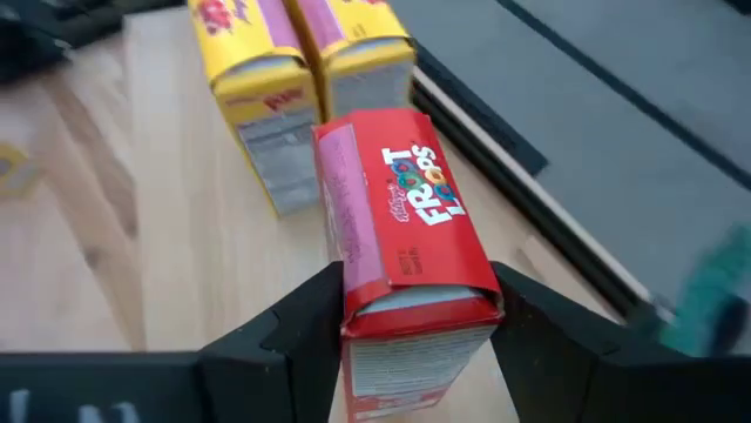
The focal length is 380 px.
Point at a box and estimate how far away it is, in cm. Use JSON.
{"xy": [420, 283], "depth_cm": 8.7}
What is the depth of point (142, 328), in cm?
36.0
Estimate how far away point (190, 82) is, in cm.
29.6
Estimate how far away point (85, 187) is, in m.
0.417
